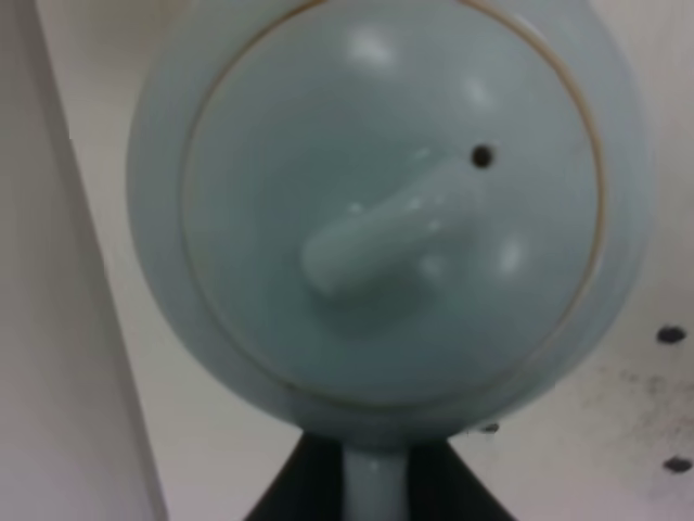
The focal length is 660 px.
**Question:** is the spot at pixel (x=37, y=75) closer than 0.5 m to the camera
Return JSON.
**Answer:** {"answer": true}

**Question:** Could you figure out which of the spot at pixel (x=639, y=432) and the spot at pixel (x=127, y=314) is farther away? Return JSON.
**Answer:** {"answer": "spot at pixel (x=127, y=314)"}

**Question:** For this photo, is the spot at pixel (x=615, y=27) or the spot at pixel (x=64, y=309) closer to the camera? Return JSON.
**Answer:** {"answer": "spot at pixel (x=615, y=27)"}

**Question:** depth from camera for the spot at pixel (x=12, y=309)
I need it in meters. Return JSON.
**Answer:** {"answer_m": 0.358}

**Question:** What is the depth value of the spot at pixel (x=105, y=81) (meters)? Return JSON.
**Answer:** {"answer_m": 0.302}

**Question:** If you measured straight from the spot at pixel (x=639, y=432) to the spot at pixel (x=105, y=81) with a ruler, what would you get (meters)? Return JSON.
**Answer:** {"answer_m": 0.277}

